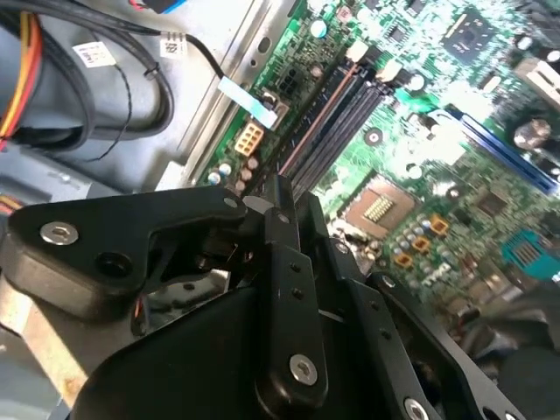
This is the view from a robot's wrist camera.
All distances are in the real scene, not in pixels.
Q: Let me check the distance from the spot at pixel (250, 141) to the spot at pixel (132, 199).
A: 12.4 centimetres
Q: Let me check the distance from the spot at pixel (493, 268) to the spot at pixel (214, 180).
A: 22.4 centimetres
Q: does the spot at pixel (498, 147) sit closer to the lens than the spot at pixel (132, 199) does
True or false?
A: False
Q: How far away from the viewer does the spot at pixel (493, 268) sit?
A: 27.0 centimetres
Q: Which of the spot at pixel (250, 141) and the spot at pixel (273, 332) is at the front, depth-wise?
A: The spot at pixel (273, 332)
